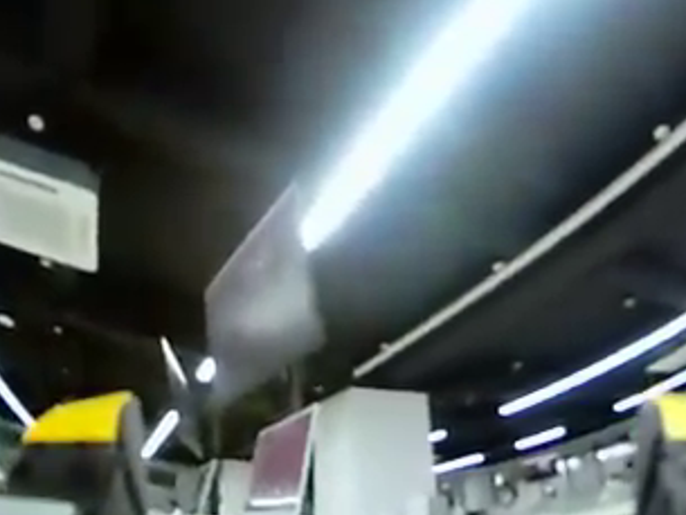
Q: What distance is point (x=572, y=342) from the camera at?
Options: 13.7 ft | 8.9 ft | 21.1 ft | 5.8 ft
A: 13.7 ft
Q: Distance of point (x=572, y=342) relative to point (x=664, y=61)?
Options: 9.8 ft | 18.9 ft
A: 9.8 ft
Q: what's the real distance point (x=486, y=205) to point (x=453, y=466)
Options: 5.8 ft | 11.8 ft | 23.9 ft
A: 11.8 ft
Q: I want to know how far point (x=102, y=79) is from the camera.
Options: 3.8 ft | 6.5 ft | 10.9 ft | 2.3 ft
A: 6.5 ft
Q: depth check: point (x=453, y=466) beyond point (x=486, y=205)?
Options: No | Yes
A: Yes
